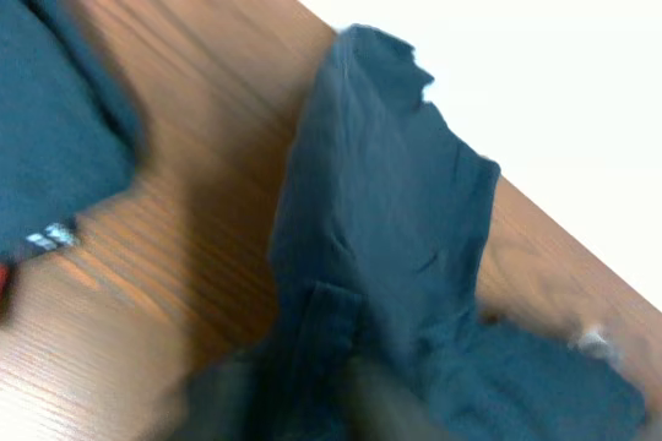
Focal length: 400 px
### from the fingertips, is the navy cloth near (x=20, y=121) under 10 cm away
no

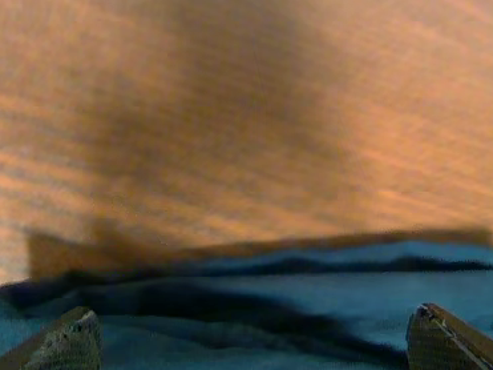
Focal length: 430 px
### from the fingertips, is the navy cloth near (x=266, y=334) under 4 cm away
no

